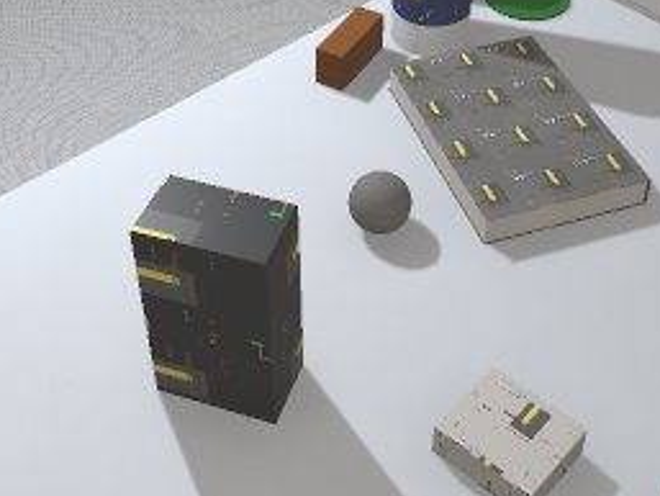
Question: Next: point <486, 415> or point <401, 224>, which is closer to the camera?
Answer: point <486, 415>

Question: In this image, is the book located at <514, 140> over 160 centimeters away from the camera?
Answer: no

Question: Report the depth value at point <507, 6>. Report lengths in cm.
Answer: 121.4

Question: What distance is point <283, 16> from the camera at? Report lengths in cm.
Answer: 241.1

